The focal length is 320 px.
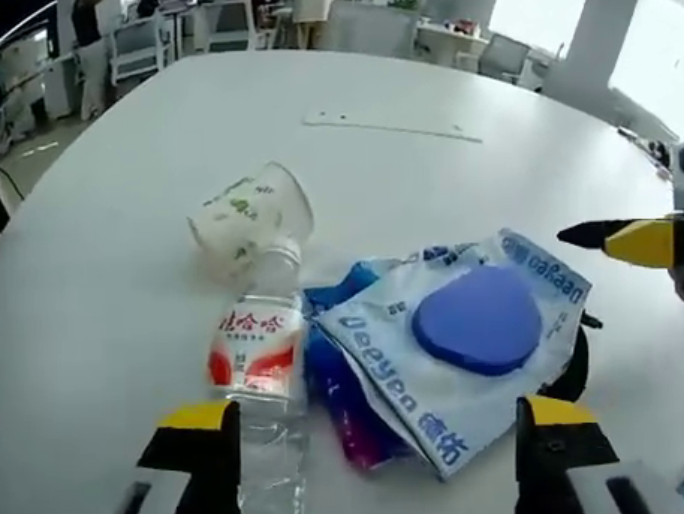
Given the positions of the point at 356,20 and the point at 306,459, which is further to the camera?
the point at 356,20

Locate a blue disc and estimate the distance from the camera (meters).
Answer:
[466, 343], 0.163 meters

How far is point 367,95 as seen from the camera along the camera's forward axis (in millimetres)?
553

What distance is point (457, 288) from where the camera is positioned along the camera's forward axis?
20.0 cm

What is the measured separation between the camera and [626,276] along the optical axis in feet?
0.925

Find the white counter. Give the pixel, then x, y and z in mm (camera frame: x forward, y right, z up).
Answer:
(488, 102), at (658, 353, 389)

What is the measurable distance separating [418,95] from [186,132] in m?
0.463

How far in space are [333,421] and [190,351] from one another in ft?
0.351

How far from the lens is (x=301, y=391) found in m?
0.143

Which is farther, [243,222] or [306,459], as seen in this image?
[243,222]

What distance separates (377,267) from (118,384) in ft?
0.669

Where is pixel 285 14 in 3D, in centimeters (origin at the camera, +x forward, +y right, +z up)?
(212.9, -56.4, 209.8)

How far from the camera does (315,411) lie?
0.176 m

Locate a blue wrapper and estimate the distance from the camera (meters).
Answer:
(344, 409), 0.167 meters

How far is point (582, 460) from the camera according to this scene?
2.05 inches

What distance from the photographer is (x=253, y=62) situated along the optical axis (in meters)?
0.711

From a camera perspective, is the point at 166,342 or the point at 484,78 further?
the point at 484,78

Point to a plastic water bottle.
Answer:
(256, 387)

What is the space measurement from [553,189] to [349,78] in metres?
0.484

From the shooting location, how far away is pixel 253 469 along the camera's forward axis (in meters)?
0.116

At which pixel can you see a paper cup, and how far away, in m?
[249, 219], 0.211 m

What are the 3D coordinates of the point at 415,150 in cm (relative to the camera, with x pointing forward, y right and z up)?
(41.1, 9.8, 14.7)
